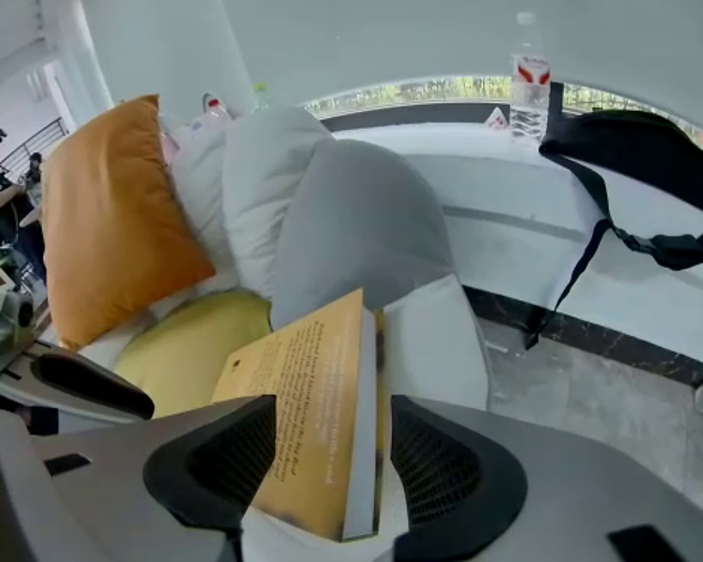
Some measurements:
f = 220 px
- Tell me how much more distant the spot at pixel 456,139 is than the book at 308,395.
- 10.0 in
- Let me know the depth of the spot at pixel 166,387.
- 10.9 in
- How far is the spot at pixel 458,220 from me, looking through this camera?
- 15.5 in
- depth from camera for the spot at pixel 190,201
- 15.3 in
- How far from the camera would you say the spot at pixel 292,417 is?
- 4.8 in
